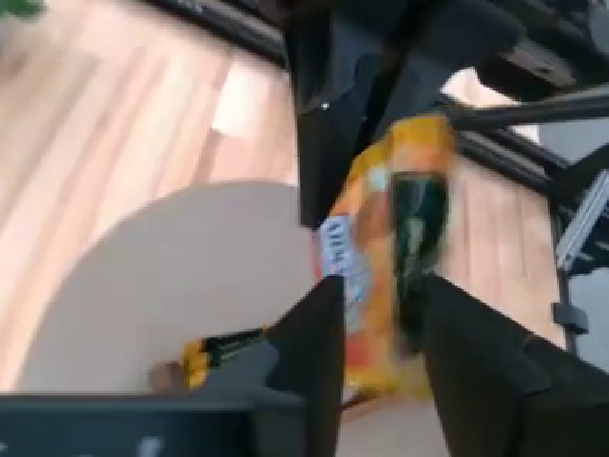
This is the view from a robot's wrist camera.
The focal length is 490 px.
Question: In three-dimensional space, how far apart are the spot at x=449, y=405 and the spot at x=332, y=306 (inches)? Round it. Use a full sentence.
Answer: The spot at x=332, y=306 lies at a distance from the spot at x=449, y=405 of about 1 in.

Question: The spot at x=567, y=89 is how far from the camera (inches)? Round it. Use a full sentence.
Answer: From where the picture was taken, the spot at x=567, y=89 is about 7 in away.

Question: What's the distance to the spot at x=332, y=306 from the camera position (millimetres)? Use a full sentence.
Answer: In camera coordinates, the spot at x=332, y=306 has a depth of 88 mm.

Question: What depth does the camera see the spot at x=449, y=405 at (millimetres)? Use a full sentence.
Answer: The distance from the camera to the spot at x=449, y=405 is 85 mm.

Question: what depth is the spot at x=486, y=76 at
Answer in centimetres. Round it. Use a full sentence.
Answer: In camera coordinates, the spot at x=486, y=76 has a depth of 20 cm.

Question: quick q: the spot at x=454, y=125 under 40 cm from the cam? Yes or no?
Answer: No

